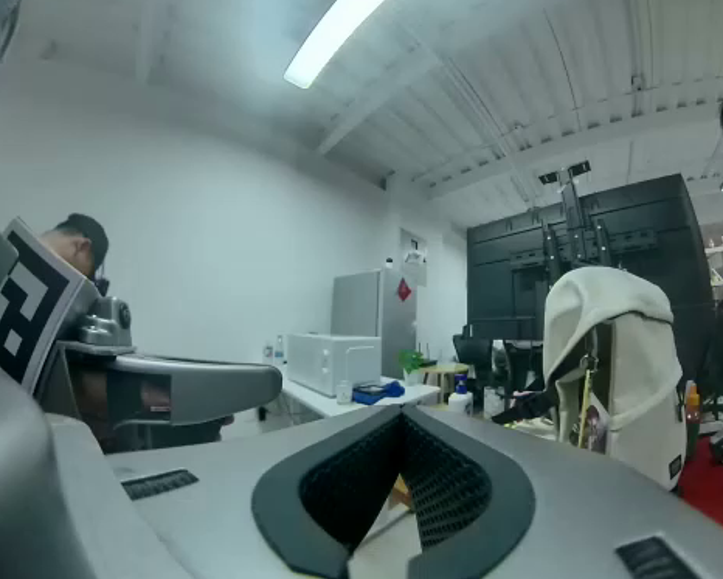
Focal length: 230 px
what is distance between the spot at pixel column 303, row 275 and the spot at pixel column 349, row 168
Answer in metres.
Best guess: 1.36 m.
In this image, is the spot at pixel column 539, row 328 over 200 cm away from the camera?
no
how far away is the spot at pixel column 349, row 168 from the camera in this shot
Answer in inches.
99 in.
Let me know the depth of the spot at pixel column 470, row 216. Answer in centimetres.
Estimated at 348 cm.
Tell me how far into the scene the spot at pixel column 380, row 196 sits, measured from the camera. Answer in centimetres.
Its depth is about 276 cm.
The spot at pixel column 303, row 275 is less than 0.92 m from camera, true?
no
